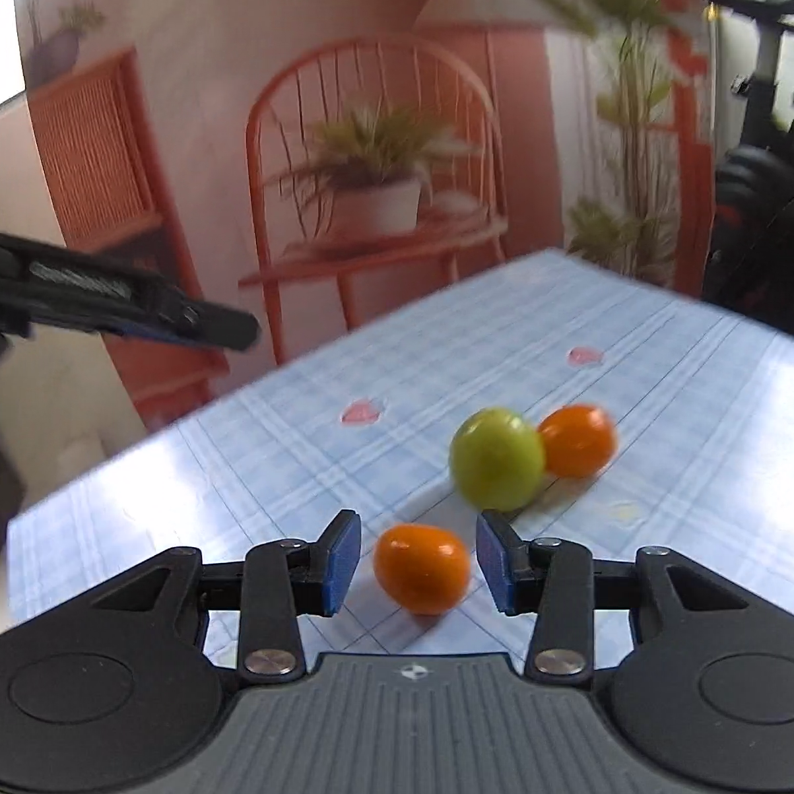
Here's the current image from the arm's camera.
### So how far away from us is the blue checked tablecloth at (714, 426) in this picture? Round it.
About 10 inches.

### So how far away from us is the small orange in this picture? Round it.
About 7 inches.

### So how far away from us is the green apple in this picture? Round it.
About 8 inches.

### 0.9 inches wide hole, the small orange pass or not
No.

